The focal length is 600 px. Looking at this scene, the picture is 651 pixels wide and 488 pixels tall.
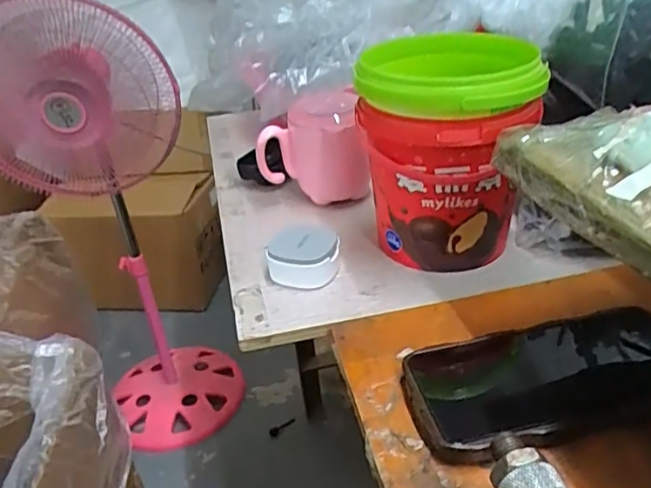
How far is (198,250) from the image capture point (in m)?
1.548

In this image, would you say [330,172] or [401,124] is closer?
[401,124]

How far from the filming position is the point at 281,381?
139.2 centimetres

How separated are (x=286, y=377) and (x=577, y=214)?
1173mm

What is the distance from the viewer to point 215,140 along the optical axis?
751 mm

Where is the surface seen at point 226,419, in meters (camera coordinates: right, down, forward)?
(-0.212, 0.378, 1.286)

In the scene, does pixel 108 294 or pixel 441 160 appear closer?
pixel 441 160

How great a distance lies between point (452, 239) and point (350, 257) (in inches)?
3.60

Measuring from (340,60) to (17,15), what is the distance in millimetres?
638

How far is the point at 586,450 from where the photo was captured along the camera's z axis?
1.020ft

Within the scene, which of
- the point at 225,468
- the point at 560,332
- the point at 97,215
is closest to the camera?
the point at 560,332

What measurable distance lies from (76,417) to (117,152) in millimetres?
513

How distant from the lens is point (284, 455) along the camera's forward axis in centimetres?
117.9

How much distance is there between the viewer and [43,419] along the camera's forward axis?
707mm

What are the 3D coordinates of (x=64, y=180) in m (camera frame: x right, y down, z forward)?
(-0.456, -0.111, 1.049)

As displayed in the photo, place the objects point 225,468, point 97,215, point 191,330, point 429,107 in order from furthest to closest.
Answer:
point 191,330 > point 97,215 > point 225,468 > point 429,107

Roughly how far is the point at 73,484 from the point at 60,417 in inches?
3.09

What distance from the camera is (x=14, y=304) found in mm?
1092

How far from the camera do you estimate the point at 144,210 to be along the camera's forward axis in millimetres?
1470

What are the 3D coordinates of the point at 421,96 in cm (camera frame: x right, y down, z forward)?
(6.1, -9.3, 37.7)

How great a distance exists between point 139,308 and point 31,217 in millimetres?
498

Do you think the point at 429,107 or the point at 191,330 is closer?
the point at 429,107

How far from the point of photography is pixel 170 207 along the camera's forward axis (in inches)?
58.48
